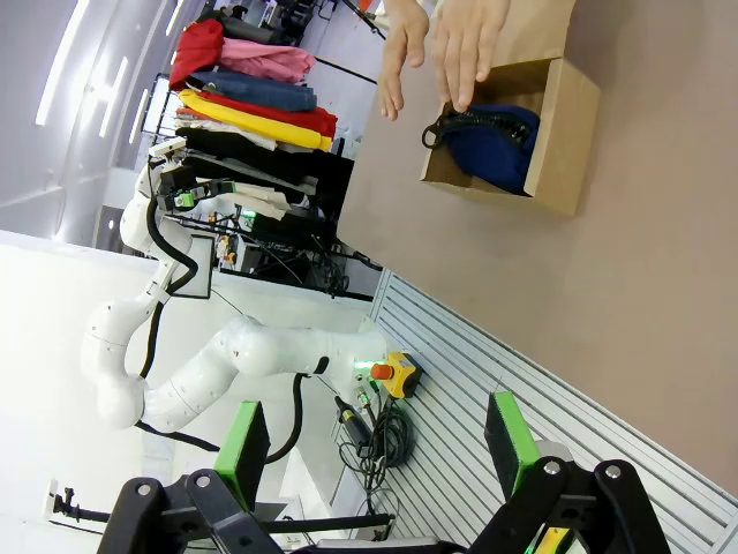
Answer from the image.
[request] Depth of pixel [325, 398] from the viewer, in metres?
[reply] roughly 1.34 m
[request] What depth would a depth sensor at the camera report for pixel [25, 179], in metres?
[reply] roughly 2.36 m
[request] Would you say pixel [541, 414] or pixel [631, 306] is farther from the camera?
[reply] pixel [541, 414]
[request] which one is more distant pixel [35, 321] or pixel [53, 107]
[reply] pixel [53, 107]
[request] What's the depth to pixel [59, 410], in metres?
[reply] roughly 1.34 m
